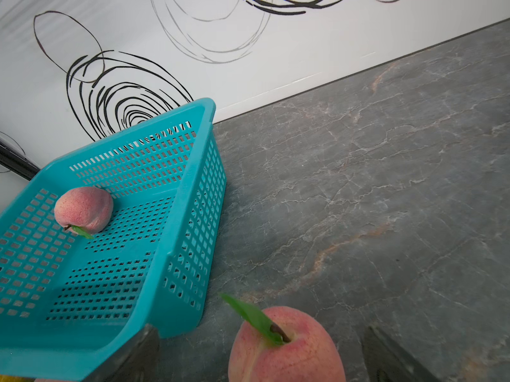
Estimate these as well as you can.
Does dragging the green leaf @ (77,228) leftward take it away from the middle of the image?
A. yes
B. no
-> A
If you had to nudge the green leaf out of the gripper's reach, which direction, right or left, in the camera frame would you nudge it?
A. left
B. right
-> A
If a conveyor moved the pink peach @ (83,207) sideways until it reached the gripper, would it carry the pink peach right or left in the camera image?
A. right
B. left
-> A
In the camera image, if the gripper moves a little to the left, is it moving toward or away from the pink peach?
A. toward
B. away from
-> A
